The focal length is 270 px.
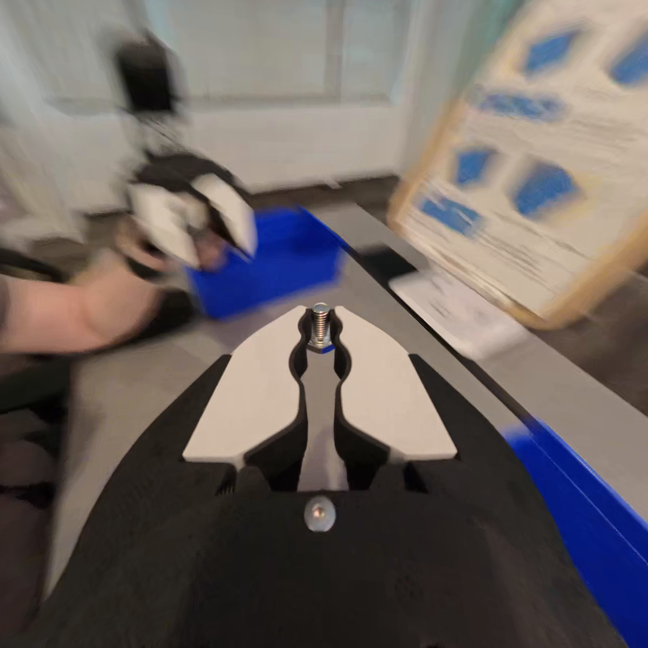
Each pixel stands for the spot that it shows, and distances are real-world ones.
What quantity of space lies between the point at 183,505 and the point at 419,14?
3895mm

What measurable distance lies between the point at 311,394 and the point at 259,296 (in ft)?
0.737

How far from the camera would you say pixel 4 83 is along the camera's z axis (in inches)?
68.66

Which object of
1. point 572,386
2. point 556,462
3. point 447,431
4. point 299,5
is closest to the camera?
point 447,431

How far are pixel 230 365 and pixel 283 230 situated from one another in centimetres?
64.1

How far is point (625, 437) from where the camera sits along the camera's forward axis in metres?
0.386

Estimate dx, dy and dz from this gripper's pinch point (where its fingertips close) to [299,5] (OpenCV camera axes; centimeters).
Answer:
(-19.5, -255.4, 204.1)

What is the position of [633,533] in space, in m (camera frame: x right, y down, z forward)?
(0.269, 0.182, 0.236)

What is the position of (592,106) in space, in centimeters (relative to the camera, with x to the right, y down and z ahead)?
(30.1, -24.4, 30.5)

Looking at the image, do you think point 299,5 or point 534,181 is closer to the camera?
point 534,181

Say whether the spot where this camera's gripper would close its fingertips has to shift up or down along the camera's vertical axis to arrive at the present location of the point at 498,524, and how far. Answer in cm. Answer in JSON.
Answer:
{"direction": "down", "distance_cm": 4.5}

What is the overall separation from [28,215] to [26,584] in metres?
2.738

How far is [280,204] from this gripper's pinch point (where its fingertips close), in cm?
287.7

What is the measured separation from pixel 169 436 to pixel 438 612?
64 millimetres

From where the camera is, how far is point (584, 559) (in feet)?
0.905

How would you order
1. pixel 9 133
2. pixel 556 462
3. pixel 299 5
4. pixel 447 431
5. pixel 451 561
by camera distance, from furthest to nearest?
pixel 299 5 > pixel 9 133 > pixel 556 462 > pixel 447 431 > pixel 451 561

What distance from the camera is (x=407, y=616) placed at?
0.128 feet

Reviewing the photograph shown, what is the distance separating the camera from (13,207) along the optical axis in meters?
1.176

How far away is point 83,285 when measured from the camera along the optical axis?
42.6 centimetres

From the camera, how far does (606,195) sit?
297 millimetres

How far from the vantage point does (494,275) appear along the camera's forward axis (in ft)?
1.267

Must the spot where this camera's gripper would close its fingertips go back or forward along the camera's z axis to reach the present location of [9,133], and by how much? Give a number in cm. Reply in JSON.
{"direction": "forward", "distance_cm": 153.4}

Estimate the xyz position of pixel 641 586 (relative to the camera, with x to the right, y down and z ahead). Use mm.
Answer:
(277, 229, 237)

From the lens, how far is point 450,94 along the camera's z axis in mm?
2816

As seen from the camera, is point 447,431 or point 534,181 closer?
point 447,431

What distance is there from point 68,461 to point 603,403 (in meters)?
0.765

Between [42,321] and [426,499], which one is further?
[42,321]
